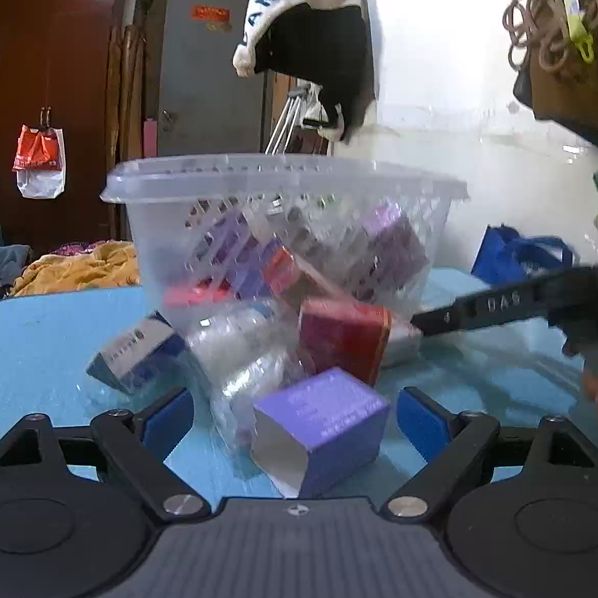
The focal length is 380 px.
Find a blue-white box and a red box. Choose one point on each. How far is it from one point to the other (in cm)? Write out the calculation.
Blue-white box: pixel (137, 351), depth ≈ 20.5 cm
Red box: pixel (342, 336), depth ≈ 20.5 cm
Difference across the image ≈ 11.7 cm
Depth difference = 20.5 - 20.5 = 0.0 cm
Straight-line distance = √(difference across the image² + depth difference²) = √(11.7² + 0.0²) = 11.7 cm
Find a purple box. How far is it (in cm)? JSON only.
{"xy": [324, 428], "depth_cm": 13.6}
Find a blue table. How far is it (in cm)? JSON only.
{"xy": [19, 342], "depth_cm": 26.0}
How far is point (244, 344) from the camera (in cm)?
20.9
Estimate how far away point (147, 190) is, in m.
0.19
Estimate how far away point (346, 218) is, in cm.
25.6
